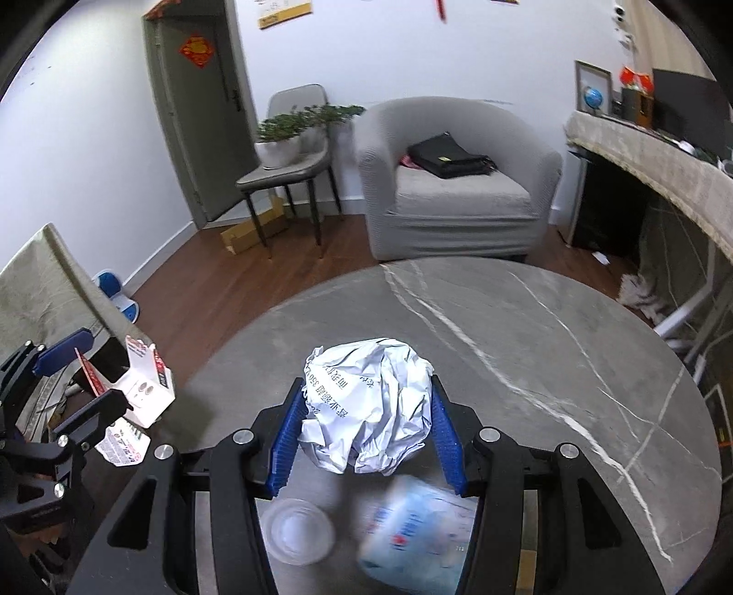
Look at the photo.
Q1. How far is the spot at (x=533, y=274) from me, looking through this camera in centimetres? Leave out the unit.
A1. 25.1

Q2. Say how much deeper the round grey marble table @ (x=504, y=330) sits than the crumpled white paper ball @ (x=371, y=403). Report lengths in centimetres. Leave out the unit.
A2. 11.1

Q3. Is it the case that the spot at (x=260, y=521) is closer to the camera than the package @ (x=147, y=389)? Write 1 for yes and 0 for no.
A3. 1

